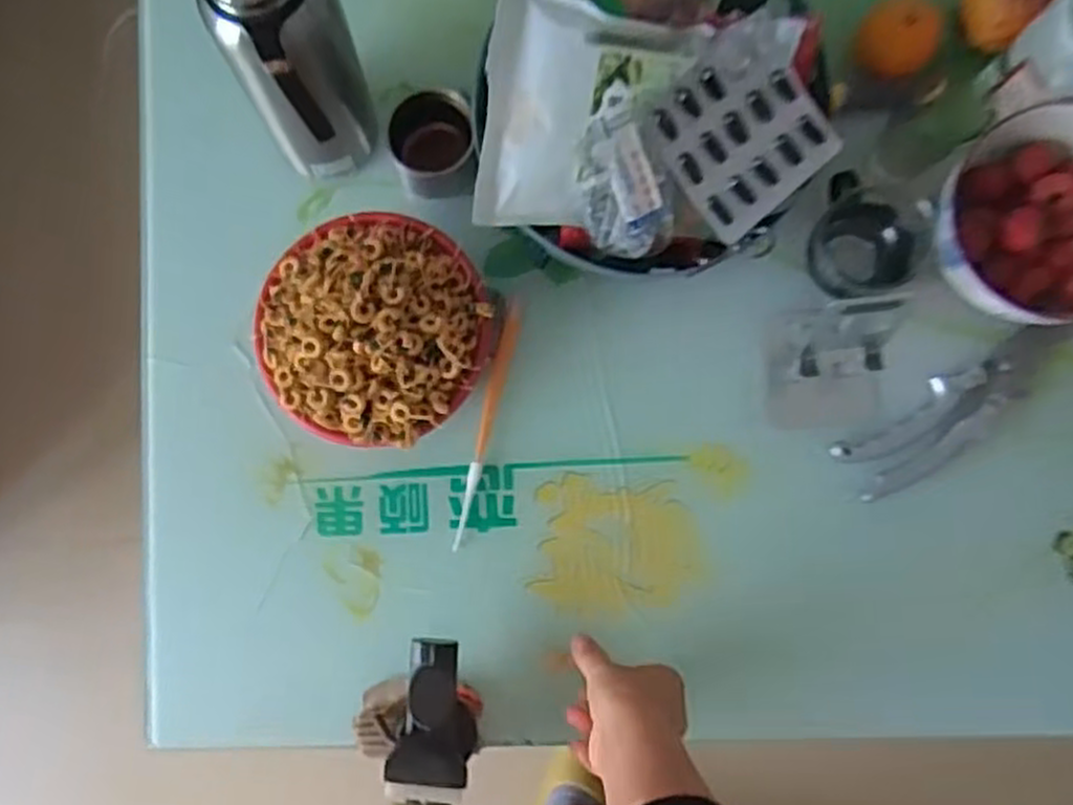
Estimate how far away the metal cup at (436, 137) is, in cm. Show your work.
Edge pixels: (431, 88), (431, 199)
Real size: about 8.9 cm
Size in the image = 199 - 88 = 111 px
Focal length: about 840 px
Distance from the camera = focal length * real size / size in the image = 840 * 8.9 / 111 = 67.4 cm
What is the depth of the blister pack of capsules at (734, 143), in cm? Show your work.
Edge pixels: (661, 163), (812, 28)
Real size: about 13.9 cm
Size in the image = sqrt((812 - 661)^2 + (163 - 28)^2) = 203 px
Distance from the camera = focal length * real size / size in the image = 840 * 13.9 / 203 = 57.5 cm
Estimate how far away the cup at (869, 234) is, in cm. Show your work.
Edge pixels: (889, 184), (846, 299)
Real size: about 9.3 cm
Size in the image = sqrt((889 - 846)^2 + (299 - 184)^2) = 123 px
Distance from the camera = focal length * real size / size in the image = 840 * 9.3 / 123 = 63.5 cm
